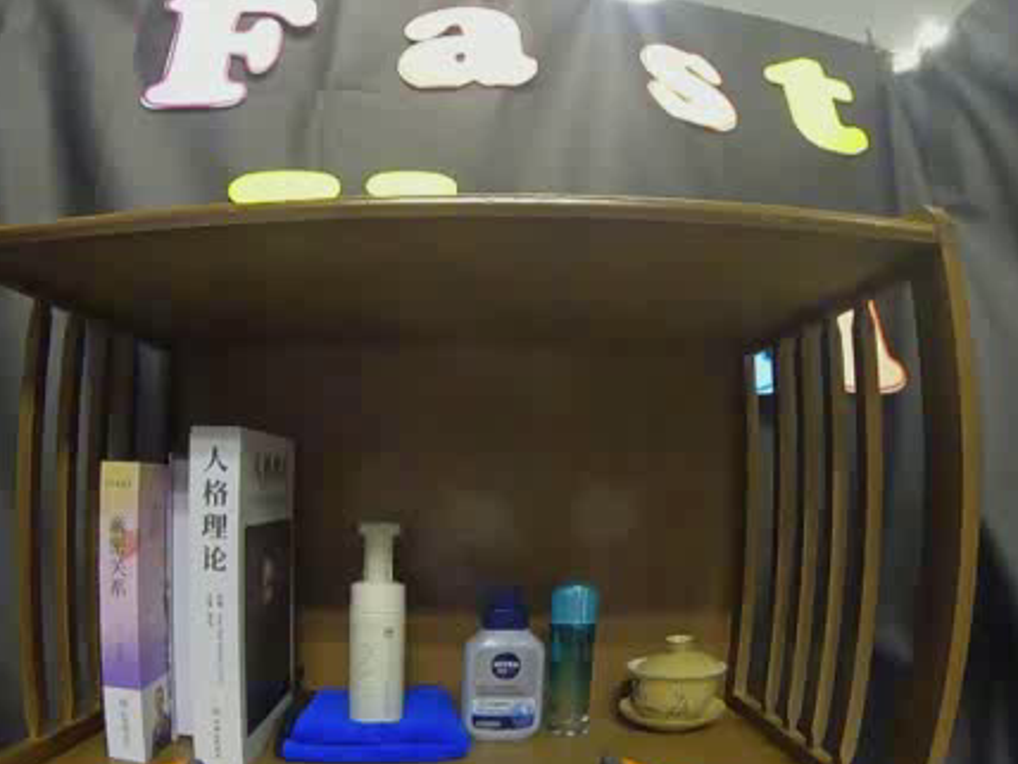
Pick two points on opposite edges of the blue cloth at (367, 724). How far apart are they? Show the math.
True size ≈ 12.2 cm
Endpoints: (290, 727), (459, 722)
Apparent size = √((459 − 290)² + (727 − 722)²) = 169 px
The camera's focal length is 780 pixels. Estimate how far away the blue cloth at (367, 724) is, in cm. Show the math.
Distance from the camera = focal length × true size / apparent size = 780 × 12.2 / 169 = 56.3 cm
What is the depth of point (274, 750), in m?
0.530
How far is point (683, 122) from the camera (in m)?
1.186
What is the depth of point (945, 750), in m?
0.307
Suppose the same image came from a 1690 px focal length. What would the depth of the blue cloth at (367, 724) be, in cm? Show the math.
Distance from the camera = focal length × true size / apparent size = 1690 × 12.2 / 169 = 122.0 cm
